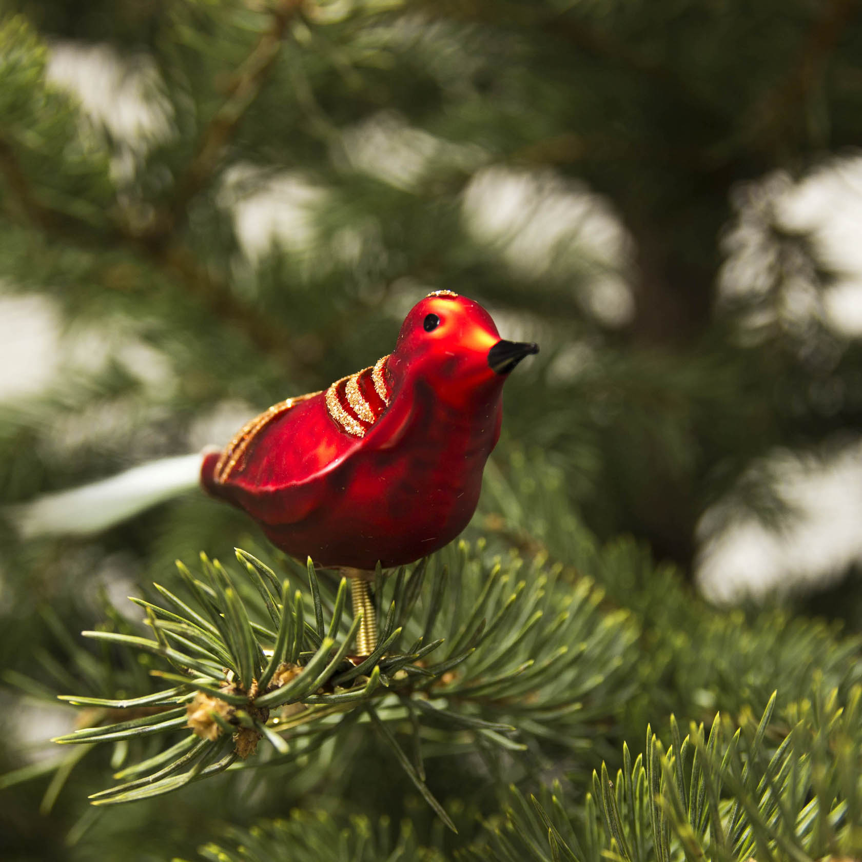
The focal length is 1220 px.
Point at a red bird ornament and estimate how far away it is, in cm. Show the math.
Location: (342, 454)
Opposite edges: (27, 536), (536, 351)
Size in pixels = sqrt((536 - 27)^2 + (536 - 351)^2) = 542 px
Real size ≈ 13.0 cm
Depth = focal length * real size / size in pixels = 1220 * 13.0 / 542 = 29.3 cm
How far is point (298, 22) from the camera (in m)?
0.40
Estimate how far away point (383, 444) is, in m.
0.29
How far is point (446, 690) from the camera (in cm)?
32.0
